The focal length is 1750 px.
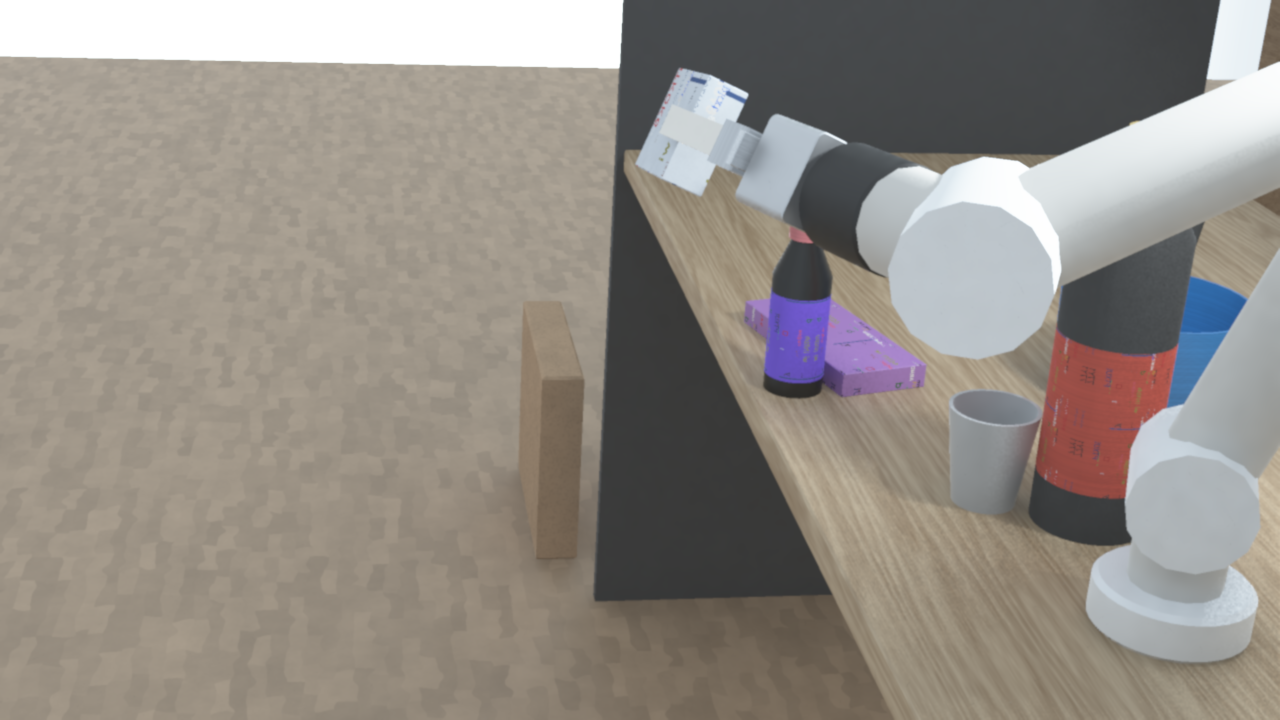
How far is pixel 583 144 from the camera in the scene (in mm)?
4847

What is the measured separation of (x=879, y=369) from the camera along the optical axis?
5.100ft

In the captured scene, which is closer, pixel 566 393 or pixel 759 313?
pixel 759 313

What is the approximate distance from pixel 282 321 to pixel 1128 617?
2557mm

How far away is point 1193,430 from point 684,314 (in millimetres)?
1286

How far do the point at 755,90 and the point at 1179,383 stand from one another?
0.919 metres

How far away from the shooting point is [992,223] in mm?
873

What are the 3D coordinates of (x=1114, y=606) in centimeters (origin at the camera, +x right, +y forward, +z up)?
(31.8, 117.1, -16.5)

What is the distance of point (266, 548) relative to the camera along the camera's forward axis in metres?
2.623

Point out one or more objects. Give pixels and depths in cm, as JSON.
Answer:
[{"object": "cup", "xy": [990, 448], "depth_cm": 132.1}, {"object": "box", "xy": [677, 154], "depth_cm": 115.5}]

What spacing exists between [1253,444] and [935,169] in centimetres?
119.1

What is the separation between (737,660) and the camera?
7.877ft

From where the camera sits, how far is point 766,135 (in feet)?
3.470

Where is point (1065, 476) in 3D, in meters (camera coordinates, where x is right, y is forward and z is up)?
(0.317, 1.303, -0.087)

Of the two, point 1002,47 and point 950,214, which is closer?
point 950,214

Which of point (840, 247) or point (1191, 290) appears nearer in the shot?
point (840, 247)

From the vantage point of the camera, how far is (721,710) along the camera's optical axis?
2285 millimetres

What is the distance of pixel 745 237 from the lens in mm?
1961
